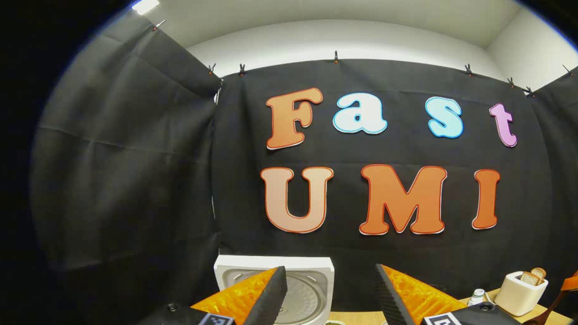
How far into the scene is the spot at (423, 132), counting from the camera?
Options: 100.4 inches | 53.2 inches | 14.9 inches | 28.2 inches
28.2 inches
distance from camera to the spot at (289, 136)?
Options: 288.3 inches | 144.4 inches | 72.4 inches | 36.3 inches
36.3 inches
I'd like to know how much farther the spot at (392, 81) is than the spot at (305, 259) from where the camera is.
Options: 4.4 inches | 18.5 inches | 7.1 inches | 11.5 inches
18.5 inches
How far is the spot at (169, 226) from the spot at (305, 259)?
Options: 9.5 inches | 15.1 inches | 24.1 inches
24.1 inches
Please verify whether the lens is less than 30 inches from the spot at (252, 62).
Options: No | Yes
No
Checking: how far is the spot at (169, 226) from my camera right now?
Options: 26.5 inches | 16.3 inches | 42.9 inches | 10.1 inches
26.5 inches
